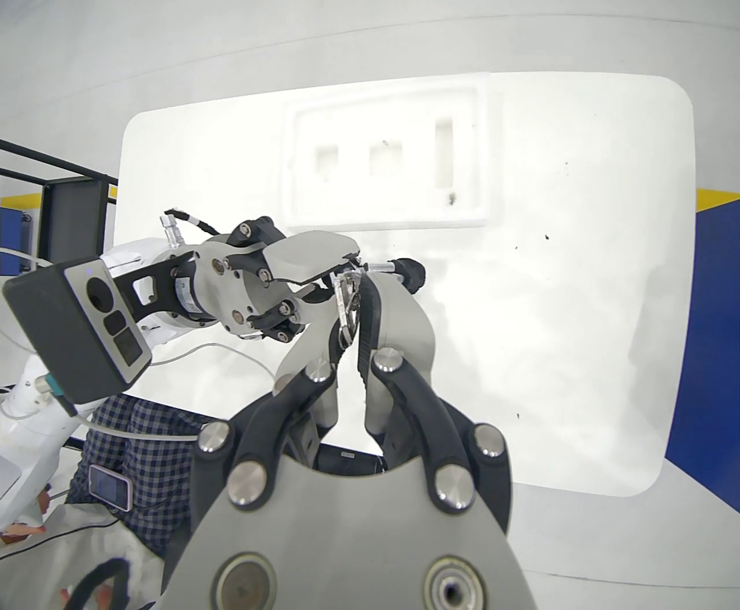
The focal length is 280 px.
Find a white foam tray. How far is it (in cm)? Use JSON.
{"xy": [393, 207], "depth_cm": 40.0}
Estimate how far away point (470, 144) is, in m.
0.376
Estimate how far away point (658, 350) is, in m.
0.352
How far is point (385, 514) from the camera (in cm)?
5.4
